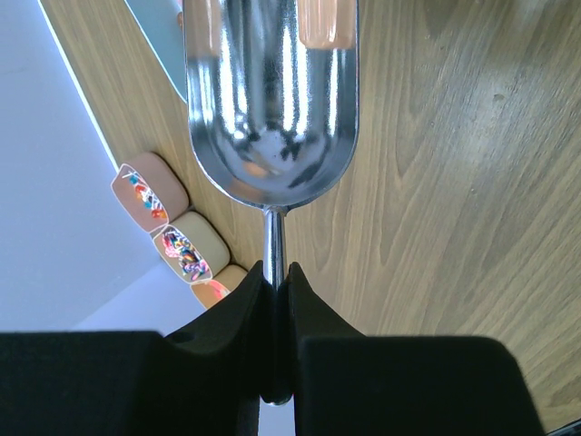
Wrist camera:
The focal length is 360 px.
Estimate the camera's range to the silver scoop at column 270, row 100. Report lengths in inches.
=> The depth is 4.5 in.
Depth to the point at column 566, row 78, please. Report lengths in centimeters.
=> Depth: 15.5 cm.
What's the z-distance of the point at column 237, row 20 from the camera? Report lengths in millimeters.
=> Maybe 106 mm.
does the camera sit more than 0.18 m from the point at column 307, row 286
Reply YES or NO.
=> NO
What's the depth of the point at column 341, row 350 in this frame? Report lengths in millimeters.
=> It's about 34 mm away.
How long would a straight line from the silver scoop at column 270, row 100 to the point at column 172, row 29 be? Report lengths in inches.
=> The distance is about 8.6 in.
